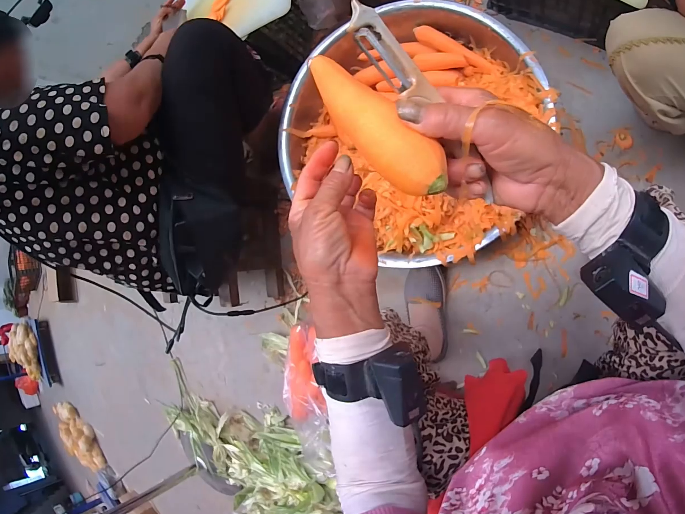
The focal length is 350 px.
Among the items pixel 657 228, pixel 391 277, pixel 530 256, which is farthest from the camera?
pixel 391 277

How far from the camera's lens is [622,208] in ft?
0.555

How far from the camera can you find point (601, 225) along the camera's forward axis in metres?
0.180

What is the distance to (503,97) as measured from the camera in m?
0.538

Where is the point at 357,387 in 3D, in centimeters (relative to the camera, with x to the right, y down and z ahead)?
(1.0, 10.8, 27.5)

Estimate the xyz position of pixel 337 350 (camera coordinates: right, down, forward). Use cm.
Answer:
(-0.5, 7.4, 27.1)

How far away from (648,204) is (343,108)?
219mm

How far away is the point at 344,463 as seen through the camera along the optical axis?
11.22 inches

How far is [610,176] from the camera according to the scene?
6.63 inches

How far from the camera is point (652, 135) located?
484 millimetres

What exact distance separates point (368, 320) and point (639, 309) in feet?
0.672

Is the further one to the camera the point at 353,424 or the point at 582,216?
the point at 353,424

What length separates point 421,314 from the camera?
2.265 ft

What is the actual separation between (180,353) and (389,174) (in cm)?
118.4

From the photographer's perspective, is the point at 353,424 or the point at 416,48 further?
the point at 416,48

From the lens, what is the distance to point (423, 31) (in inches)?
23.94

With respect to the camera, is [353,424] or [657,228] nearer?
[657,228]

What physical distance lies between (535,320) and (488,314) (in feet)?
0.340

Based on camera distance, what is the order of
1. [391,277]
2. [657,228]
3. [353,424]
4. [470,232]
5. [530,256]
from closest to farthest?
[657,228] → [353,424] → [470,232] → [530,256] → [391,277]

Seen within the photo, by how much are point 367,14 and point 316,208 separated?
0.146 m

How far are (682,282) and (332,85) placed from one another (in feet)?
0.973

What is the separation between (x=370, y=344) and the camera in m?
0.276

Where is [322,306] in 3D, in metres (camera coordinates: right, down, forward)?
(-0.016, 0.038, 0.270)
